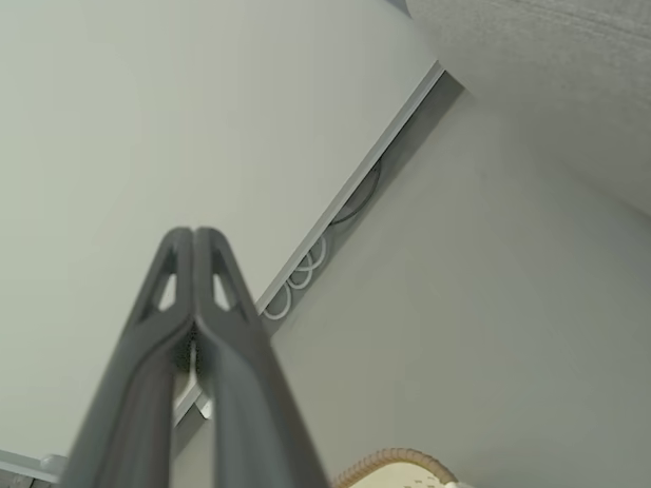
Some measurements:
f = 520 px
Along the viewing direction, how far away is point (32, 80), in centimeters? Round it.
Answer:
55 centimeters
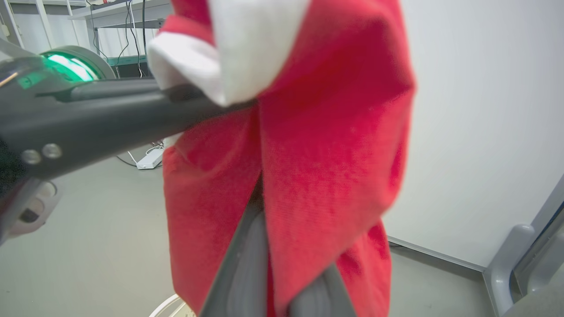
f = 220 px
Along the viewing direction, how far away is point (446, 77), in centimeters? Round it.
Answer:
43 centimeters
